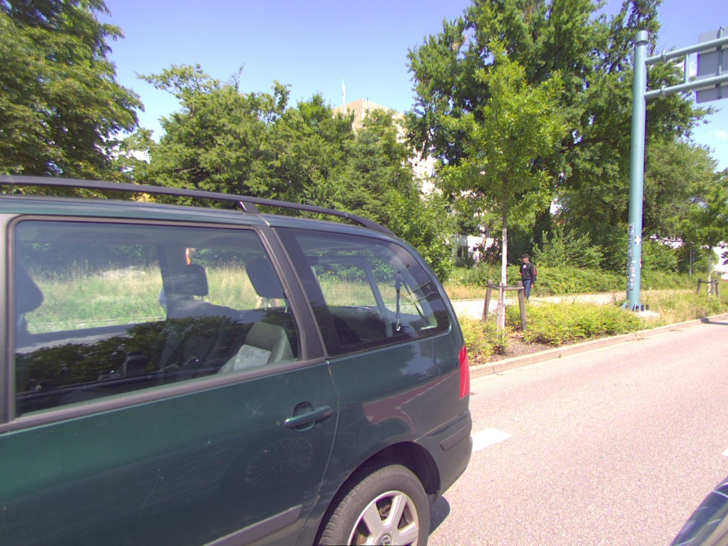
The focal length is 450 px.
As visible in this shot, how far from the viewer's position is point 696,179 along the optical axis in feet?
120

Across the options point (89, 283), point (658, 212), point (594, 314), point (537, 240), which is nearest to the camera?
point (89, 283)

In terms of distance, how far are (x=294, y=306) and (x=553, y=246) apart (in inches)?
946

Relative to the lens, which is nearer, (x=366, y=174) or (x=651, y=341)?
(x=651, y=341)

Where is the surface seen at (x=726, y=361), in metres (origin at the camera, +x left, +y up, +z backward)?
(-6.01, -1.41, -7.51)

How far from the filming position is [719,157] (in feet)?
146

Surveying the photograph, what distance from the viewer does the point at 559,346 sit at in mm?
8120

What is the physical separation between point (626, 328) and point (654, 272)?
74.0ft

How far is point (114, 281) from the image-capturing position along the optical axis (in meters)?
1.34

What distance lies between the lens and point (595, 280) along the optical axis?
23.2m

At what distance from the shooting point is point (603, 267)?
2501cm

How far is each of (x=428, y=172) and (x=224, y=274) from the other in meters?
7.64

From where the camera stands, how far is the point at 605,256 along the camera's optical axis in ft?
82.8

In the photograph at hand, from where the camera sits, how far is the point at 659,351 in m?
8.42

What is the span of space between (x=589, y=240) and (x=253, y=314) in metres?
23.7

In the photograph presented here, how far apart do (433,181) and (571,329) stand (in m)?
3.89

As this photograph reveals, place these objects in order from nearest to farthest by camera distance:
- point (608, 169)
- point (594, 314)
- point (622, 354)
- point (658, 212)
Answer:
point (622, 354) < point (594, 314) < point (608, 169) < point (658, 212)

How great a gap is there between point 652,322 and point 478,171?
6496 millimetres

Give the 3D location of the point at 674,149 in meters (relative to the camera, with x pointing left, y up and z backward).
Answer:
(-21.88, 8.36, -31.86)

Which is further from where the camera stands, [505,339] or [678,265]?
[678,265]

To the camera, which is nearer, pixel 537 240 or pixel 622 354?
pixel 622 354

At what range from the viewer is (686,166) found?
106ft

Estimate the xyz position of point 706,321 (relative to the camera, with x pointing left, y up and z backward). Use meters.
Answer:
(-10.13, -1.37, -13.39)
